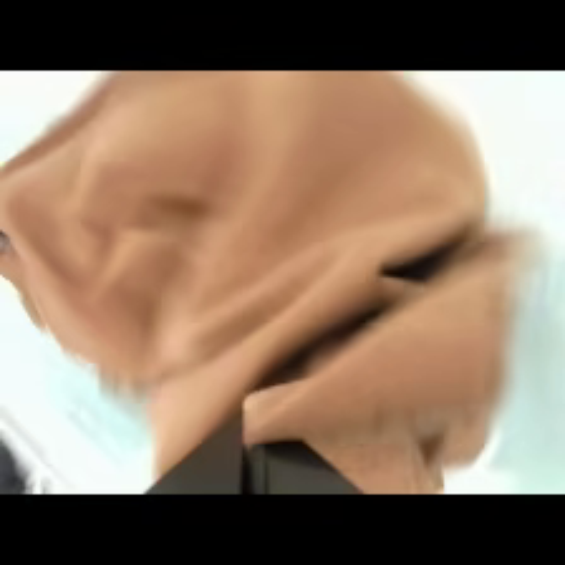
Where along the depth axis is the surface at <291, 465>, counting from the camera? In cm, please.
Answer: 14.8
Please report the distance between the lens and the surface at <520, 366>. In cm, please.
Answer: 25.1
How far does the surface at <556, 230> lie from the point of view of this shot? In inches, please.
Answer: 9.1
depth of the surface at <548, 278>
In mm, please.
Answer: 237
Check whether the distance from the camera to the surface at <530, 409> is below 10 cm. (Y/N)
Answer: N
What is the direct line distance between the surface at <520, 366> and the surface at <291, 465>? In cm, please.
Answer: 14.9
